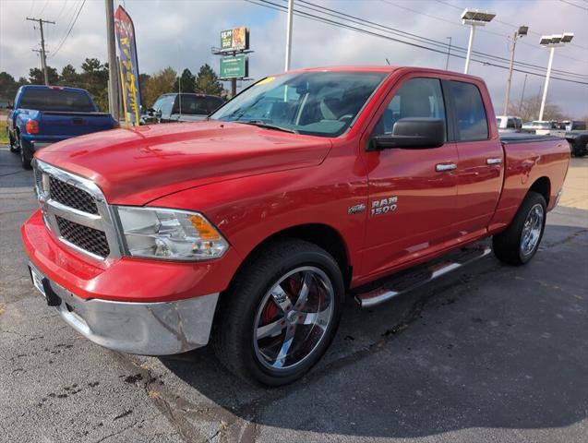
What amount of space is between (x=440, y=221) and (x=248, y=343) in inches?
76.8

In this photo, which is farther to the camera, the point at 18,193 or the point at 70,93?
the point at 70,93

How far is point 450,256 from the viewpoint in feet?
14.7

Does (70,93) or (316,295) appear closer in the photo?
(316,295)

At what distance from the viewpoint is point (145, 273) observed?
200cm

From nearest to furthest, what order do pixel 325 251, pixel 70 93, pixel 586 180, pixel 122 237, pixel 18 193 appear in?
pixel 122 237
pixel 325 251
pixel 18 193
pixel 70 93
pixel 586 180

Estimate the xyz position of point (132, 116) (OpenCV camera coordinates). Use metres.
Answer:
(-3.99, -2.59, 10.95)

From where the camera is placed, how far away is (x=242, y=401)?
8.14 ft

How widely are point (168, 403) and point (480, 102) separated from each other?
3.72 meters

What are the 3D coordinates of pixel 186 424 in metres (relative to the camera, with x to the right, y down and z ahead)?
(-0.56, 1.04, 2.28)

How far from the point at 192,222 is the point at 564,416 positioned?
2.33m

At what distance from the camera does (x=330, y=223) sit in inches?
102

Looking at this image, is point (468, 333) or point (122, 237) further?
point (468, 333)

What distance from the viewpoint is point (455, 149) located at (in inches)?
141

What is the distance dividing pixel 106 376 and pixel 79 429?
450mm

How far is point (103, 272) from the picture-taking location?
2.05 meters

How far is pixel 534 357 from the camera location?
3143mm

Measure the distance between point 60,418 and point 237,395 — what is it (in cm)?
91

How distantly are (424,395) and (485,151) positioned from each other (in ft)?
7.50

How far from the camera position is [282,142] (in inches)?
104

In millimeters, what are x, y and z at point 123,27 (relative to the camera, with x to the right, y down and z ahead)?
(-4413, -5022, 11453)

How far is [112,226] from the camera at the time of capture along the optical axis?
2.03 m

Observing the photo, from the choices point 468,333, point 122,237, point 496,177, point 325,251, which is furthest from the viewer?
point 496,177
